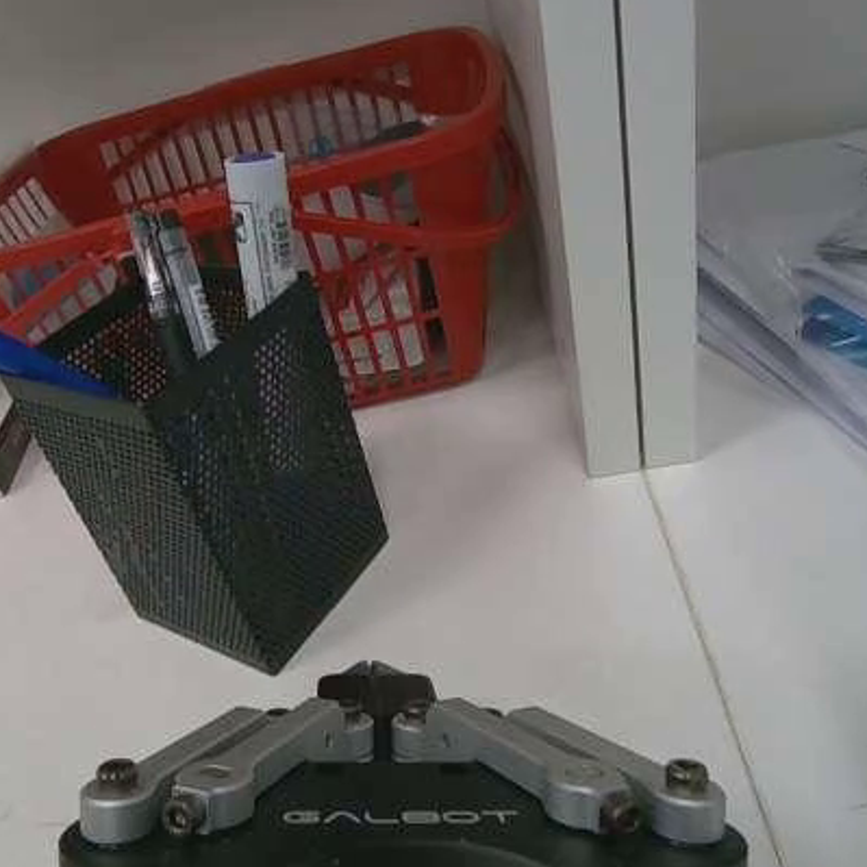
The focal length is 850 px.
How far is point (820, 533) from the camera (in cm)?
26.6
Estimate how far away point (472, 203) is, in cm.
32.2
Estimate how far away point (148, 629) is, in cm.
31.4
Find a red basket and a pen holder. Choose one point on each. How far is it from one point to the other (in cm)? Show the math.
Red basket: at (370, 161), depth ≈ 29.8 cm
Pen holder: at (220, 485), depth ≈ 24.2 cm
Offset across the image ≈ 12.3 cm
Depth offset = 29.8 − 24.2 = 5.6 cm
Total distance = √(offset across the image² + depth offset²) = √(12.3² + 5.6²) = 13.5 cm
